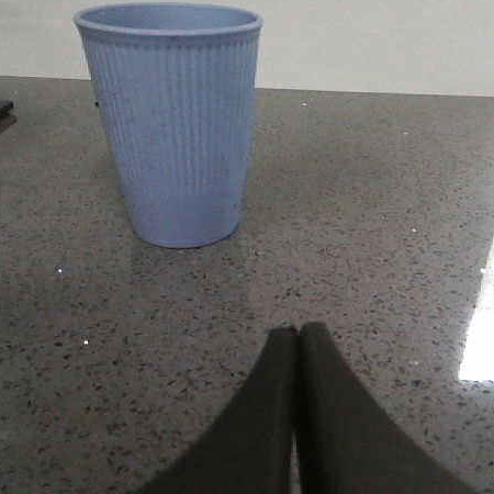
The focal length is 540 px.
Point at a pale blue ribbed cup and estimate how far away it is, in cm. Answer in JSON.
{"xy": [171, 66], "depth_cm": 21.2}
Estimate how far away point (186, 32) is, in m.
0.208
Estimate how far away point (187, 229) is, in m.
0.262
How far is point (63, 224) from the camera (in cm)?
28.6
